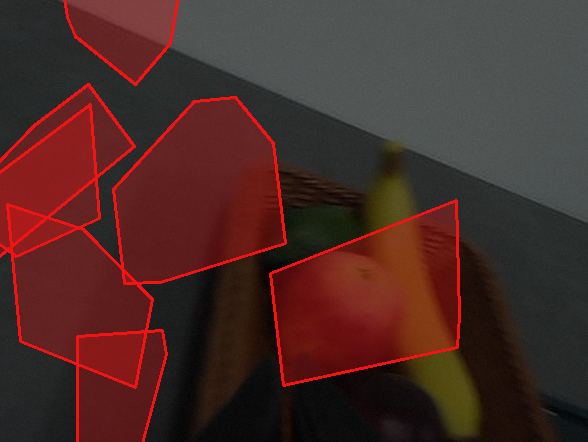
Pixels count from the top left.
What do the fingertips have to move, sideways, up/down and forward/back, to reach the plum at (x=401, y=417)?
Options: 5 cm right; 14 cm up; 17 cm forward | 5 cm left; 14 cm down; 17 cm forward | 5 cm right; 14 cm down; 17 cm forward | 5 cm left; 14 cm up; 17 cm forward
5 cm right; 14 cm down; 17 cm forward
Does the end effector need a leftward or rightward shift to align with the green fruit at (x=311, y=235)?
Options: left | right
right
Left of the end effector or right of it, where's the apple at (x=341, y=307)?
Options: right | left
right
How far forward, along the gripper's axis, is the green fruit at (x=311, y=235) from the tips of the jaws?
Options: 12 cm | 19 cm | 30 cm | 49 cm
30 cm
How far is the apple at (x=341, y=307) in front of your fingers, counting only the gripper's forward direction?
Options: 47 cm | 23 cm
23 cm
